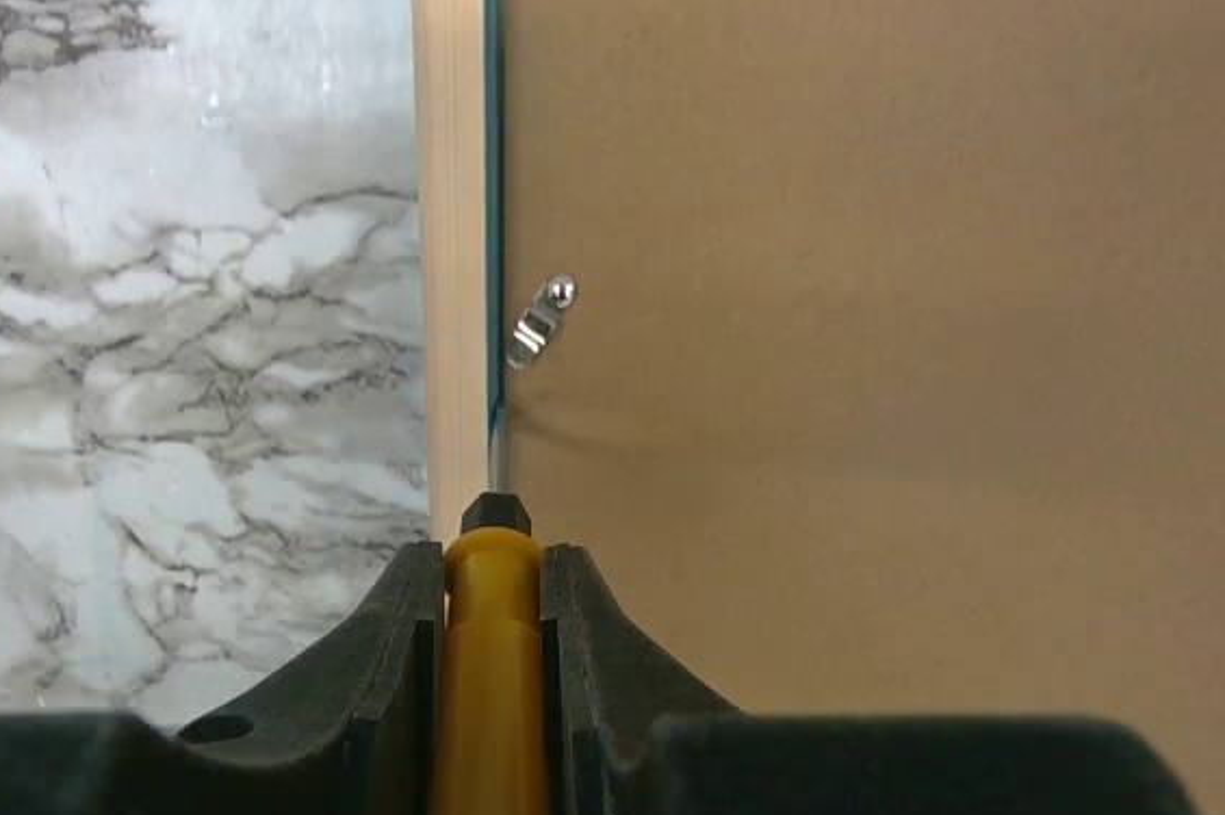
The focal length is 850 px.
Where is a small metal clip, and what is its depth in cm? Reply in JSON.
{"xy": [538, 321], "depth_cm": 19.7}
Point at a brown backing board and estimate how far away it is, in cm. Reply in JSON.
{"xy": [870, 415], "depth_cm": 18.8}
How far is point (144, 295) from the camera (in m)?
0.220
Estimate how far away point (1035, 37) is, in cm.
16.1
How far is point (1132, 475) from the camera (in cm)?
18.1
